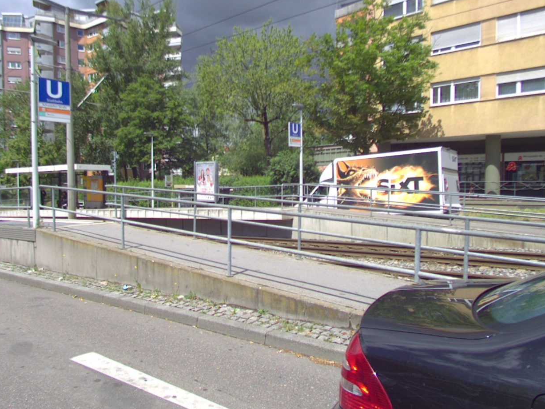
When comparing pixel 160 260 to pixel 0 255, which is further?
pixel 0 255

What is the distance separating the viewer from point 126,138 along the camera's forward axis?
47898mm

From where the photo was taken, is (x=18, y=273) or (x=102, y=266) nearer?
(x=102, y=266)

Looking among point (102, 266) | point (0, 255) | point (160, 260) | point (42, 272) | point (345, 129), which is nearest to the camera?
point (160, 260)

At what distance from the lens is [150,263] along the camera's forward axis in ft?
21.4

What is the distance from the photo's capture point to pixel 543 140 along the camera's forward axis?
86.9 ft

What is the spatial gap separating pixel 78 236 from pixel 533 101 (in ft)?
74.4

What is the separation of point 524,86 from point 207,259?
74.2 feet

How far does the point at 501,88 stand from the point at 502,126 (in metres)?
1.94

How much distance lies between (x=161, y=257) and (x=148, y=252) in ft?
1.47

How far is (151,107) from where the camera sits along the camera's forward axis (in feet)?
159

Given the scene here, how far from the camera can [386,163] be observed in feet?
59.8

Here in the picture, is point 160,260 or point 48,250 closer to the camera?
point 160,260

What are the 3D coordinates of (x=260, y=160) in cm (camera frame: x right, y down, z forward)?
(-140, -450, 4676)

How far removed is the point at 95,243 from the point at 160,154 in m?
44.9

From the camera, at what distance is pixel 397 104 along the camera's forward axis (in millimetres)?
24744

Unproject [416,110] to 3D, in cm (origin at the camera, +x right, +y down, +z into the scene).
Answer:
(763, -491, 2467)

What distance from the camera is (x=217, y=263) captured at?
6.56 m

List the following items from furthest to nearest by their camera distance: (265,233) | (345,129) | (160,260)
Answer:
(345,129) > (265,233) > (160,260)

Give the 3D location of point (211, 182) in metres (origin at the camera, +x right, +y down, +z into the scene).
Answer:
(-2.93, -1.01, 20.87)

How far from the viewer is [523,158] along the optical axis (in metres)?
26.8

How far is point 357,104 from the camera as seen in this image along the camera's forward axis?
24524mm

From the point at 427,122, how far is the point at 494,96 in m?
3.38
